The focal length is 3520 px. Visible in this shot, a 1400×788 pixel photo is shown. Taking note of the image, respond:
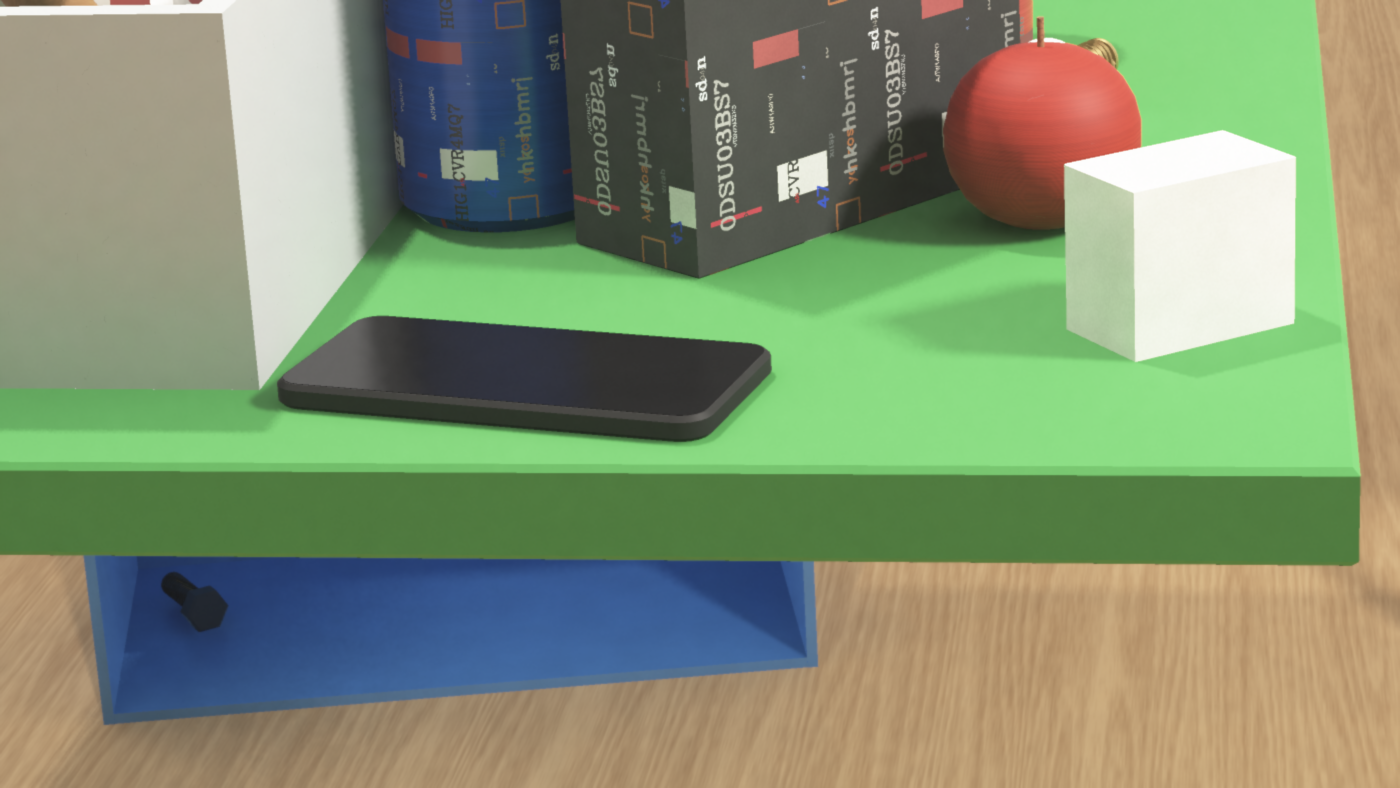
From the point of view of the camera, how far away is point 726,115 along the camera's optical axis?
1163 mm

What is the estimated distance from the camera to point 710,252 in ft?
3.845

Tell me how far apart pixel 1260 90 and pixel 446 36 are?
33.7 cm

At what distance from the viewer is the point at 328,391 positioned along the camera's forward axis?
41.96 inches

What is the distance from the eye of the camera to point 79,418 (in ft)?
3.528

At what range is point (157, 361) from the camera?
109.3 centimetres

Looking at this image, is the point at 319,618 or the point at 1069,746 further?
the point at 319,618

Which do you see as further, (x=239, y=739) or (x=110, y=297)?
(x=239, y=739)

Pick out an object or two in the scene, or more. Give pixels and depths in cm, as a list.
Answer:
- block (1180, 244): 107.0 cm

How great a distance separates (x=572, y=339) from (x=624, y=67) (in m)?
0.118

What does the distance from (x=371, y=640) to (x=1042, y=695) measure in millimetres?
524

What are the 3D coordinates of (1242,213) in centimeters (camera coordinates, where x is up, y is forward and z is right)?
(5.5, 107.9, 16.6)

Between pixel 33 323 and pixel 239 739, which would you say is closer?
pixel 33 323

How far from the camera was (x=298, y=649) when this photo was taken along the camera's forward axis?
8.901 feet

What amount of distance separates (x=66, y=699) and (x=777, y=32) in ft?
5.310

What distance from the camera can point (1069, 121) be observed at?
3.830 ft

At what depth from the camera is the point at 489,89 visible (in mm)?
1208

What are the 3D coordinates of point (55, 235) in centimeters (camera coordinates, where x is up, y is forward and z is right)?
(4.9, 108.4, -19.8)
